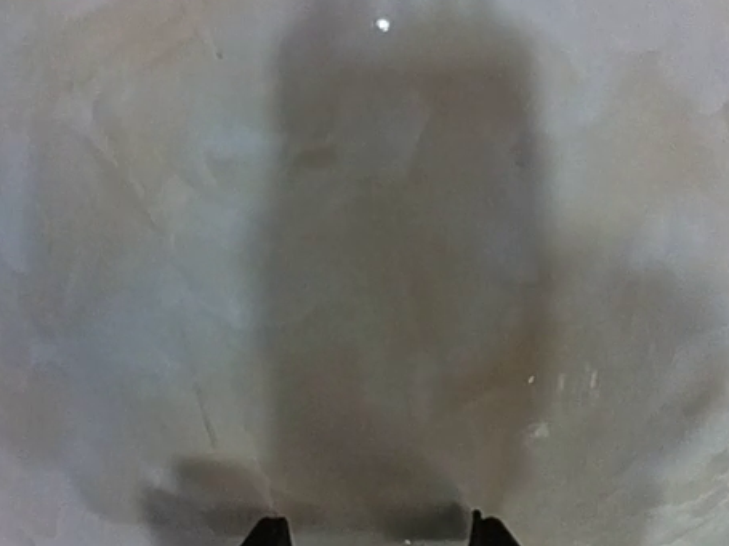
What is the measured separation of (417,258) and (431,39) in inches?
1.26

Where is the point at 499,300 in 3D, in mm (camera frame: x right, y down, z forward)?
(21, 4, 82)

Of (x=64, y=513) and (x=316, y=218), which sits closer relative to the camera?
(x=316, y=218)

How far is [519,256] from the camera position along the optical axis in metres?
0.080

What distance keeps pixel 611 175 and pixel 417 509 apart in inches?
2.71

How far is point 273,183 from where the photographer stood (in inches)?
3.06

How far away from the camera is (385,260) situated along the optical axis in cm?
8.1

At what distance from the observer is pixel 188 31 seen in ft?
0.232

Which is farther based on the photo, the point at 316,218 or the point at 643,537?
the point at 643,537

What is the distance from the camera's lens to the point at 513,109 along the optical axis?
7.3 centimetres

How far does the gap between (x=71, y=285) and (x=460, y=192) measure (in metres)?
0.066

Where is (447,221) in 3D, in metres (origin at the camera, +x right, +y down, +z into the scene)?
(0.012, -0.007, 0.079)

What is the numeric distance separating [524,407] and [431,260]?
0.103 feet

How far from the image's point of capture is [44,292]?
8.5 centimetres

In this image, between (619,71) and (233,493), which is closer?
(619,71)

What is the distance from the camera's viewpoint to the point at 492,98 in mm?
73

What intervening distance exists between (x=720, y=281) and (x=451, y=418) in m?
0.053

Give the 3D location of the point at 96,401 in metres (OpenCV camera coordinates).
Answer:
(-0.050, 0.024, 0.091)

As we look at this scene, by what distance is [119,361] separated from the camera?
3.47 inches

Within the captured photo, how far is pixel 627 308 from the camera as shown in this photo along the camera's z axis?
8.2cm

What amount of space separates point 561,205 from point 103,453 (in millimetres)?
95
